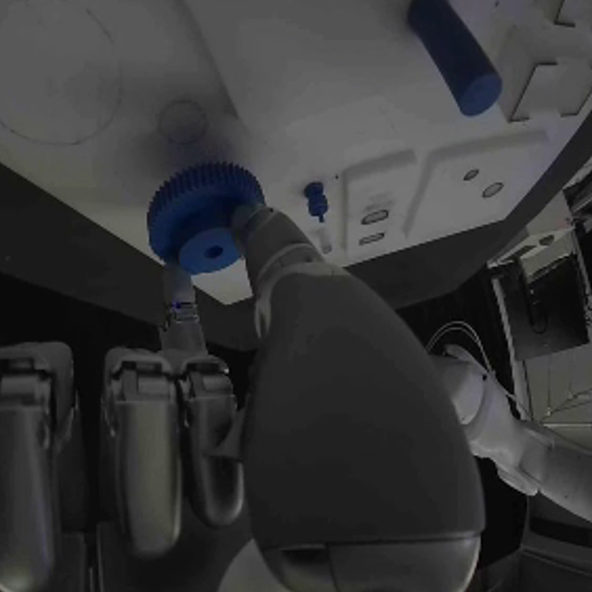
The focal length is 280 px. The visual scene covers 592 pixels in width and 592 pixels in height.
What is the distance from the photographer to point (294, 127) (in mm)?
143

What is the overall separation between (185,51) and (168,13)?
0.01 m

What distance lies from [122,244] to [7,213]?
0.290ft

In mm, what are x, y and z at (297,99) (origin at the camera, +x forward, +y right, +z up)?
(112, 3, 67)

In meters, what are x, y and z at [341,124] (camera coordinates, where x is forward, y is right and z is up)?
(0.149, 0.027, 0.077)

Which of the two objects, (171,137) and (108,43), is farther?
(171,137)

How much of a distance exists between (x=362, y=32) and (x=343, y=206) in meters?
0.14

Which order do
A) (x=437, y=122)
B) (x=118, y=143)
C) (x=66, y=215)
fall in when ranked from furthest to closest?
(x=437, y=122), (x=66, y=215), (x=118, y=143)

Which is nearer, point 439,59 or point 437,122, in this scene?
point 439,59

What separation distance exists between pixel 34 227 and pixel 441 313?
157.0 cm

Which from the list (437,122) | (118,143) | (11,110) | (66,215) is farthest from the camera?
(437,122)

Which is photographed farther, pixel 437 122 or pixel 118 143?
pixel 437 122

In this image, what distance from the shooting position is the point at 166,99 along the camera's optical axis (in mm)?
105

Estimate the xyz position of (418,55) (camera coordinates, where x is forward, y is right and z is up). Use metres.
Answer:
(0.101, 0.055, 0.081)

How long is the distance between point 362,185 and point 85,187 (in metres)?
0.18

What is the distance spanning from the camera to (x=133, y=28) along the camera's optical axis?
73 millimetres

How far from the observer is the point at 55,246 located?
0.16 meters

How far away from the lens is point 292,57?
0.308 ft

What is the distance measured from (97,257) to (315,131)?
18.1cm

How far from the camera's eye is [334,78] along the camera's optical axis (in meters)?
0.11

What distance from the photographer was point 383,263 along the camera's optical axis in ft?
1.25

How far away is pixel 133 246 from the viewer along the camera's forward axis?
0.635ft

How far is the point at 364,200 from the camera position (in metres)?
0.21
